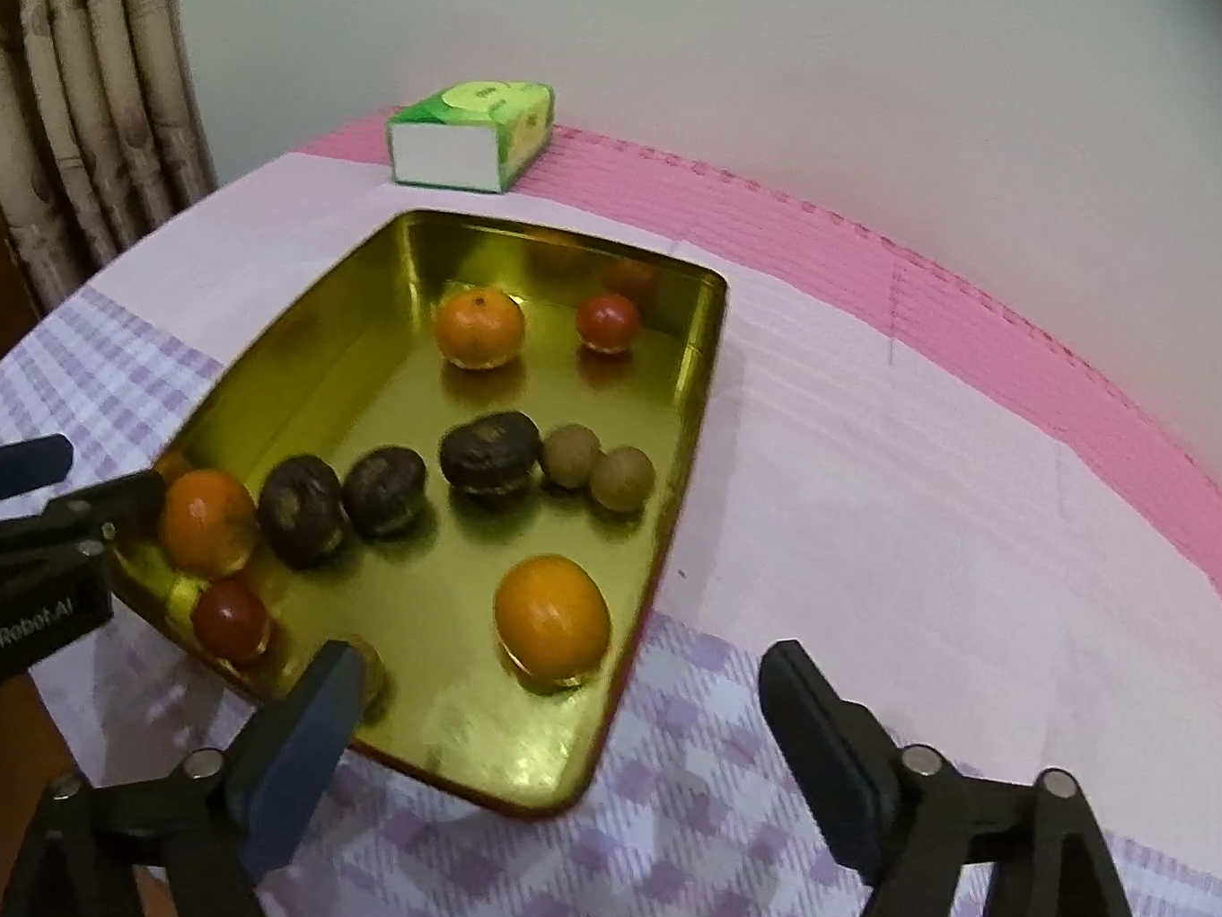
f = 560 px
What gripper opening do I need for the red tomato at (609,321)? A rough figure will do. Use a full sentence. The real width of the red tomato at (609,321) is roughly 1 inch.
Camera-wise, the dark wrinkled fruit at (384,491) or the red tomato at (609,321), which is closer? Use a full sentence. The dark wrinkled fruit at (384,491) and the red tomato at (609,321) differ in depth, and the closer of them is the dark wrinkled fruit.
